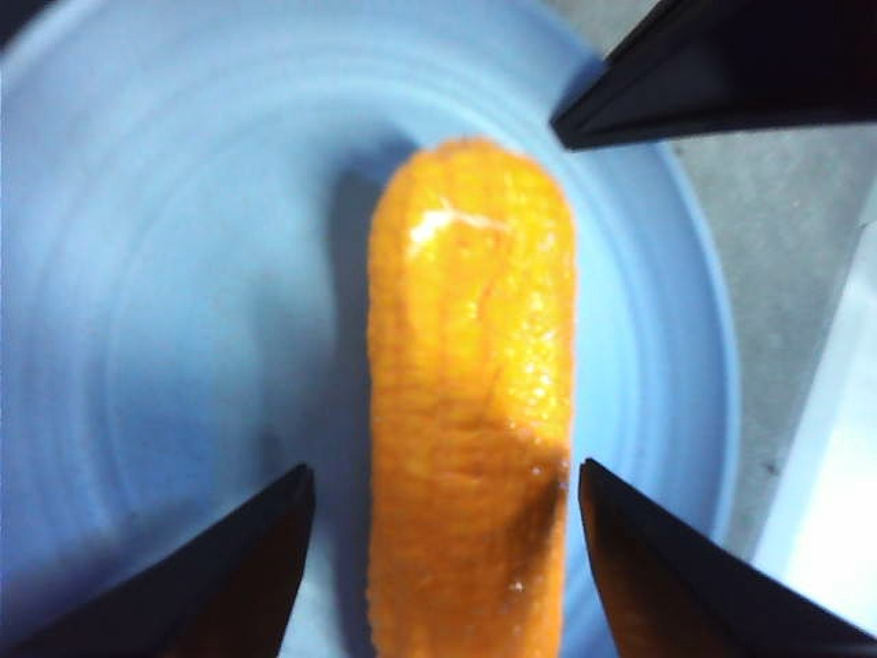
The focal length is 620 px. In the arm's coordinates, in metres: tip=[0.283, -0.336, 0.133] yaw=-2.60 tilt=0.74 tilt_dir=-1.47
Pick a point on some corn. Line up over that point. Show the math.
Corn: pixel (473, 411)
Where the gripper would land: (451, 479)
Offset right in the picture: about 0.003 m
Offset up in the picture: about 0.013 m
Picture right, in the arm's axes = (cos(yaw), sin(yaw)) = (cos(-2.60), sin(-2.60)) = (-0.857, -0.516)
Picture up, in the arm's axes = (-sin(yaw), cos(yaw)) = (0.516, -0.857)
Move = offset right * picture right + offset up * picture up = 0.003 * (-0.857, -0.516) + 0.013 * (0.516, -0.857) = (0.004, -0.013) m
New position = tip + move = (0.283, -0.336) + (0.004, -0.013) = (0.287, -0.349) m
Length of the move = sqrt(0.004^2 + (-0.013)^2) = 0.014 m
Lined up already (within 0.02 m)? 0.014 < 0.02, so yes
